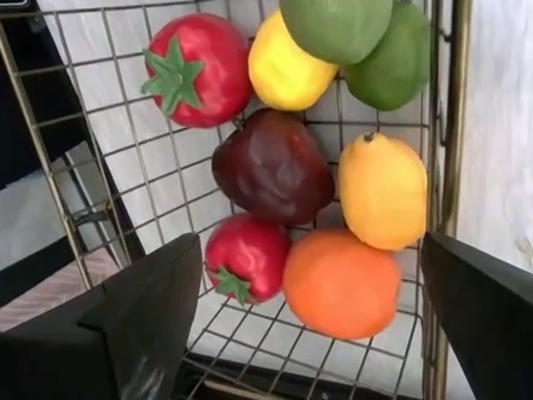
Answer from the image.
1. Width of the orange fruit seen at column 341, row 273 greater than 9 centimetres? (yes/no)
No.
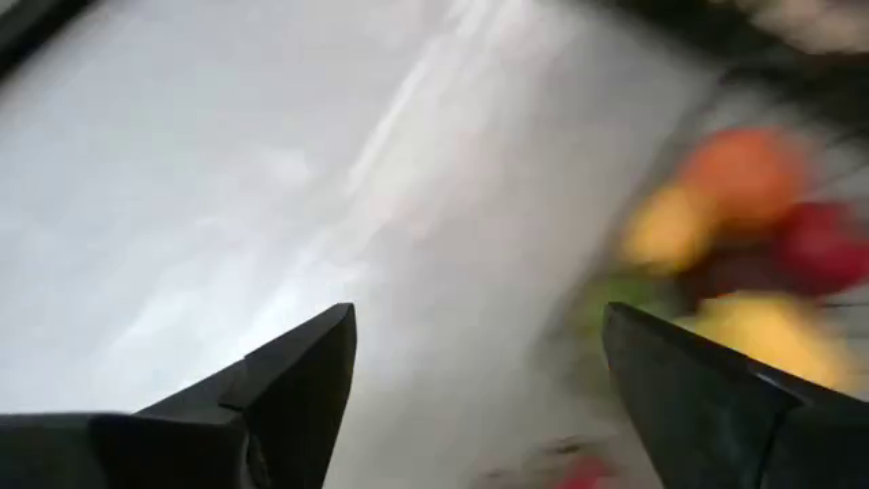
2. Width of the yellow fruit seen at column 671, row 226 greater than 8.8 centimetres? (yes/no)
No.
